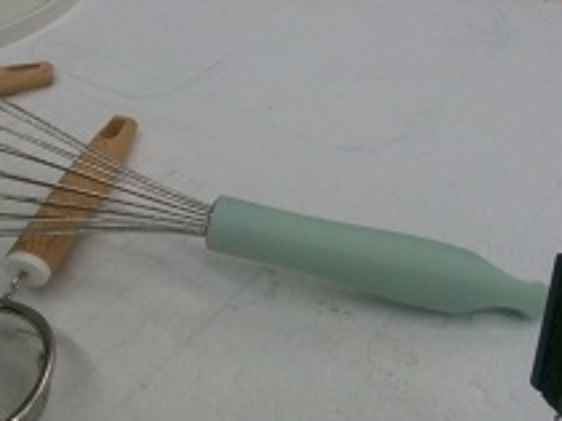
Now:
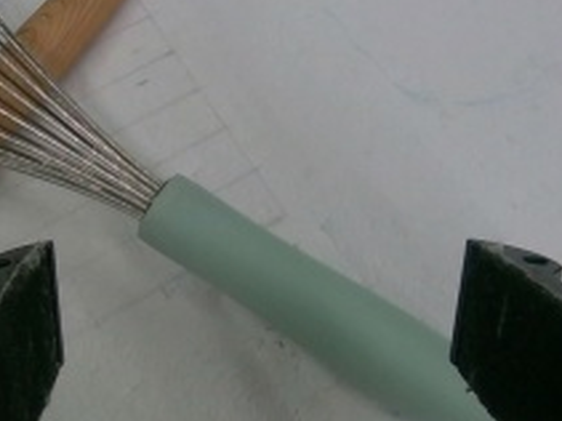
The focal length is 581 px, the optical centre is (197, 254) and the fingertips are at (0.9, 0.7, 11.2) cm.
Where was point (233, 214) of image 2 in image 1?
[272, 210]
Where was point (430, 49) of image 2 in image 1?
[347, 124]
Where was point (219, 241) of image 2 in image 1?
[269, 227]
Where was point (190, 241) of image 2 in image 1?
[247, 233]
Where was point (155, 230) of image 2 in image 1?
[220, 237]
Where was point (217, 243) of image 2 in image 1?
[267, 229]
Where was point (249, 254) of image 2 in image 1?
[293, 229]
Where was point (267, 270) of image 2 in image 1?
[310, 235]
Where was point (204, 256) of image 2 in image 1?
[264, 244]
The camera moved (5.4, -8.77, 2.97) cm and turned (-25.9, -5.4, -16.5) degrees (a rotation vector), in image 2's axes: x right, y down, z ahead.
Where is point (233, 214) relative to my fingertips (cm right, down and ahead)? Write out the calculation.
Match in image 1: (272, 210)
Lens distortion: small
With the camera's turn undone = (272, 210) rotated by (25.9, 5.4, 16.5) degrees = (397, -46)
Parallax in y = -46 − 214 = -260 px
Pixels from centre = -46 − 254 = -300 px
Depth = (focal length × move down − pixels from centre × move ahead) ÷ parallax = (581 × (-8.77) − (-300) × 2.97) ÷ (-260) = (-5095.37 − (-891)) ÷ (-260) = -4204.37 ÷ (-260) = 16.2 cm
Right of the camera = (x − centre x) × depth ÷ focal length = (233 − 197) × 16.2 ÷ 581 = 1.0 cm
Down from the camera = (y − centre y) × depth ÷ focal length = (214 − 254) × 16.2 ÷ 581 = -1.1 cm
Offset = (right, down, depth) − fingertips = (1.0, -1.1, 16.2) − (0.9, 0.7, 11.2) = (0.1, -1.8, 5.0) cm
If I closed now, would that point be between the fingertips? no
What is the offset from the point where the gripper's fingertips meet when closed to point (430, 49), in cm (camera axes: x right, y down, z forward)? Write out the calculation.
Match in image 1: (347, 124)
Lens distortion: small
With the camera's turn undone = (347, 124) rotated by (25.9, 5.4, 16.5) degrees = (533, -138)
Parallax in y = -138 − 49 = -187 px
Pixels from centre = -138 − 254 = -392 px
Depth = (focal length × move down − pixels from centre × move ahead) ÷ parallax = (581 × (-8.77) − (-392) × 2.97) ÷ (-187) = (-5095.37 − (-1164.24)) ÷ (-187) = -3931.13 ÷ (-187) = 21.0 cm
Right of the camera = (x − centre x) × depth ÷ focal length = (430 − 197) × 21.0 ÷ 581 = 8.4 cm
Down from the camera = (y − centre y) × depth ÷ focal length = (49 − 254) × 21.0 ÷ 581 = -7.4 cm
Offset = (right, down, depth) − fingertips = (8.4, -7.4, 21.0) − (0.9, 0.7, 11.2) = (7.5, -8.1, 9.8) cm
If I closed now, would that point be between the fingertips? no
